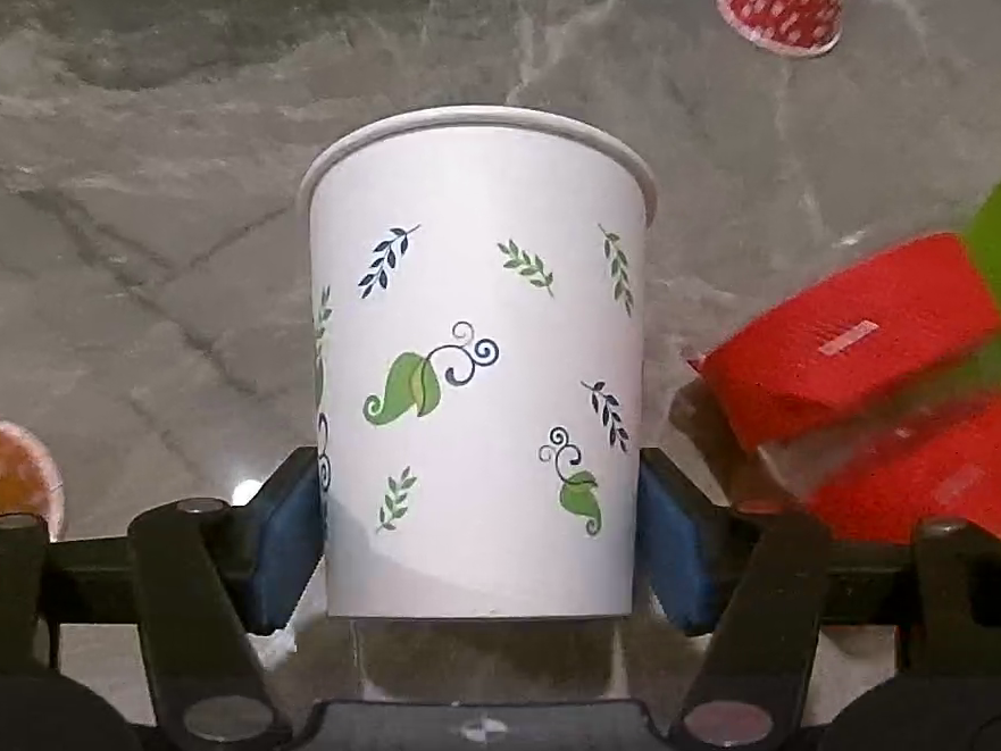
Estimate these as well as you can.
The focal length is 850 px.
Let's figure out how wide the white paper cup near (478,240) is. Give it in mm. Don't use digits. fifty-three millimetres
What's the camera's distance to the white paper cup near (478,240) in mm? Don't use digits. one hundred twenty-nine millimetres
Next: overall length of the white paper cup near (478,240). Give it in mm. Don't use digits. seventy-eight millimetres
